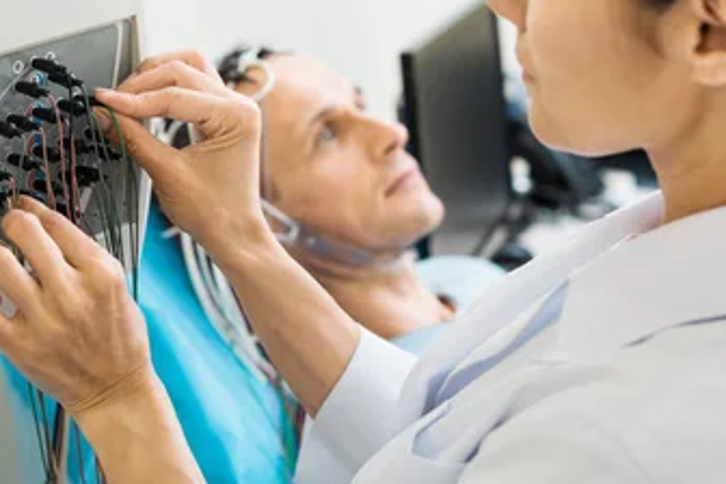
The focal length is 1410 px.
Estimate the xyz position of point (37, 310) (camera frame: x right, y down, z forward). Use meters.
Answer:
(-0.24, 0.05, 1.05)

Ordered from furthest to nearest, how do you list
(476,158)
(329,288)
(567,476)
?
1. (476,158)
2. (329,288)
3. (567,476)

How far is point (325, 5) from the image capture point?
266cm

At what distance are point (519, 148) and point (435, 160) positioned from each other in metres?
0.80

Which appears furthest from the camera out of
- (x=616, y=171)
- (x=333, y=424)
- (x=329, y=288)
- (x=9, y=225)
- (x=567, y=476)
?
(x=616, y=171)

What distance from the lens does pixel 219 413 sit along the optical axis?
1719mm

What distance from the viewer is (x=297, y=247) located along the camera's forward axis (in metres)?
2.16

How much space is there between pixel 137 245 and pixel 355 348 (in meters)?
0.25

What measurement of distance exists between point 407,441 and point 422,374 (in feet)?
0.44

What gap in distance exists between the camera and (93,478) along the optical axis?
1622 mm

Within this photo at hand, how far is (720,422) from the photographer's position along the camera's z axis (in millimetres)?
899

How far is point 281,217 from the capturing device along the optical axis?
2.09 metres

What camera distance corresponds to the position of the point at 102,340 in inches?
42.6

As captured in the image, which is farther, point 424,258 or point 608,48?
point 424,258

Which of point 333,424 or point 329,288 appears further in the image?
point 329,288

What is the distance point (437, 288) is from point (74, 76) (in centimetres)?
128

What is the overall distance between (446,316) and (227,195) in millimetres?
1042

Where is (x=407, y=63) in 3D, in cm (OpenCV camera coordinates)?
(7, -28, 224)

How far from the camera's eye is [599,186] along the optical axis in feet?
10.4

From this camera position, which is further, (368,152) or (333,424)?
(368,152)

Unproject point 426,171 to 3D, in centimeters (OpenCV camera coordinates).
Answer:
(10, -12, 232)

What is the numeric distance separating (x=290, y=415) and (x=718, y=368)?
1042 mm

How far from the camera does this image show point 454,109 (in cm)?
253
